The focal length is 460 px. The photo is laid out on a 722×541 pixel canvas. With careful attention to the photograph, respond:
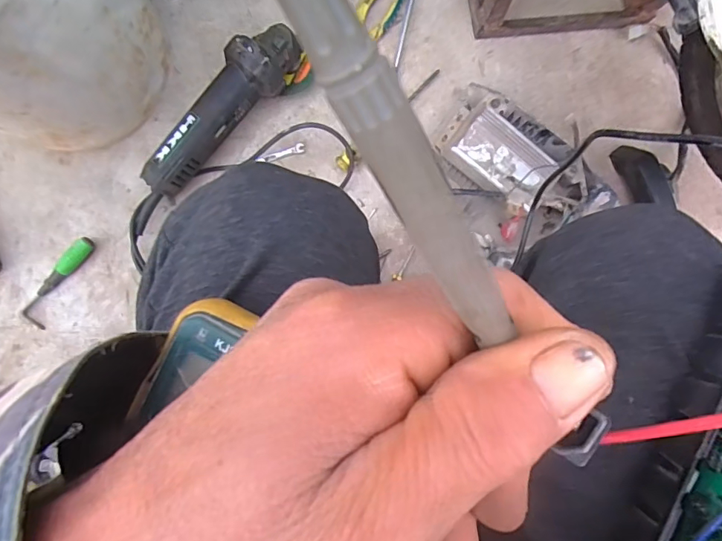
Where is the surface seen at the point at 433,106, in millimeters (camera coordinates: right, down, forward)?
(105, -237, 671)

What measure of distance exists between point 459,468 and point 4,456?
0.388 feet

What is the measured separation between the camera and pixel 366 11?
0.649 metres

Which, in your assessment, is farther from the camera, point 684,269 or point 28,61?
point 28,61

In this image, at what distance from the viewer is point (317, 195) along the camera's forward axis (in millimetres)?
261

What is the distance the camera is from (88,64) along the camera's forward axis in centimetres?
47.1

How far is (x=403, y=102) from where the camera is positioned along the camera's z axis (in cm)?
6.6

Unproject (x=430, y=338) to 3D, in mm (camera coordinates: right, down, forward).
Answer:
(16, 15, 103)

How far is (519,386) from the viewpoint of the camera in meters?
0.096

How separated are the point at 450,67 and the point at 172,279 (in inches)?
22.45

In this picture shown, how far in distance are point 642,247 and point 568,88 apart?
0.554 metres

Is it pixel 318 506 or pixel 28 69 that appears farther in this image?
pixel 28 69

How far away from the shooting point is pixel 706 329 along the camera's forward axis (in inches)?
8.53

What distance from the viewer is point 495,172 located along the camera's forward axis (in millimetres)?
619

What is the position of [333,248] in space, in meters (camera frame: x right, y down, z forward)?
(-0.015, -0.012, 0.250)

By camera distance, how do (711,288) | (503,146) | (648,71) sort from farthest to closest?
(648,71) → (503,146) → (711,288)

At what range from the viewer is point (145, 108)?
61.0 centimetres

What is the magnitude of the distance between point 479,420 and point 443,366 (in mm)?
16

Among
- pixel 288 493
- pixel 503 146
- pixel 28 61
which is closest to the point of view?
pixel 288 493

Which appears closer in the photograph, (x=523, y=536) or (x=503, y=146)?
(x=523, y=536)

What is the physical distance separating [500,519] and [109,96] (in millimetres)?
580

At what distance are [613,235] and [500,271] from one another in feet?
0.534

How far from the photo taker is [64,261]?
0.616 m
